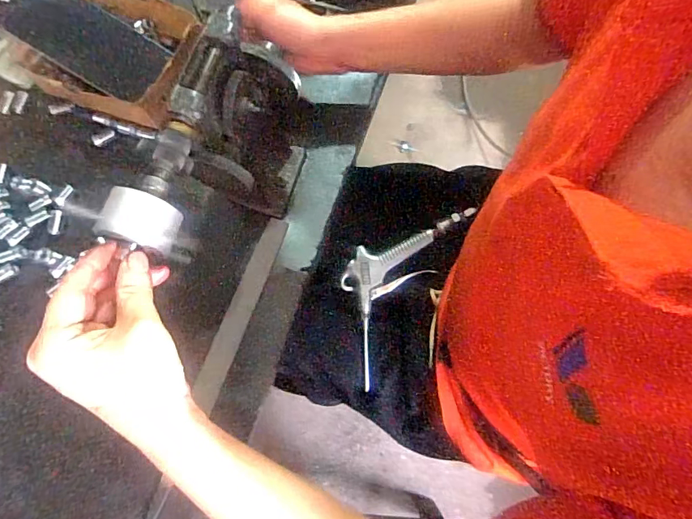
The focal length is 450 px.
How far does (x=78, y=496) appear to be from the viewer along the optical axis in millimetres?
402

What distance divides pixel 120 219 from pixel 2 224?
0.29 m

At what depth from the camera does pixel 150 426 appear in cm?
27.0

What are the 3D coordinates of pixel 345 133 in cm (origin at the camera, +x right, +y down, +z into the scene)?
(0.0, -14.4, 51.9)

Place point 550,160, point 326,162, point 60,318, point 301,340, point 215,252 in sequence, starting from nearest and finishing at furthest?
point 60,318 < point 550,160 < point 215,252 < point 326,162 < point 301,340

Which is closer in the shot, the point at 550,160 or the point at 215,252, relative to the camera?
the point at 550,160

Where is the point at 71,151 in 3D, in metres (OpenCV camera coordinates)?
(-0.305, -0.120, 0.505)

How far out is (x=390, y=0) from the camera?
614 mm

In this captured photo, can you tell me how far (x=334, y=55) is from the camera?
46.0 cm

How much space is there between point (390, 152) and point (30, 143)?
86.4 centimetres

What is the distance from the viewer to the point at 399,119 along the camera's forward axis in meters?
1.22

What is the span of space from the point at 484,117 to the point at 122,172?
0.98 metres

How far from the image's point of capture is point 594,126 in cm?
23.8

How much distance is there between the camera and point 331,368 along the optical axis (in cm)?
57.2

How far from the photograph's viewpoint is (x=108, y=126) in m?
0.51

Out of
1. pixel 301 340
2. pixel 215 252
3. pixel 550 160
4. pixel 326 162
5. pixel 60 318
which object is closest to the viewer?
pixel 60 318

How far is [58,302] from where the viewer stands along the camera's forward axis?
0.26 metres

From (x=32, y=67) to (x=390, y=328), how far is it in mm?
500

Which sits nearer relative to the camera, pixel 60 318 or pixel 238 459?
pixel 60 318

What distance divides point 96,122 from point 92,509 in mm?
397

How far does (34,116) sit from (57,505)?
41.3 centimetres

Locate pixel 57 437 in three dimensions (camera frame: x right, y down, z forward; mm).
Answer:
(-268, 165, 423)

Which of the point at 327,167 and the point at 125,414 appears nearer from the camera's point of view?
the point at 125,414
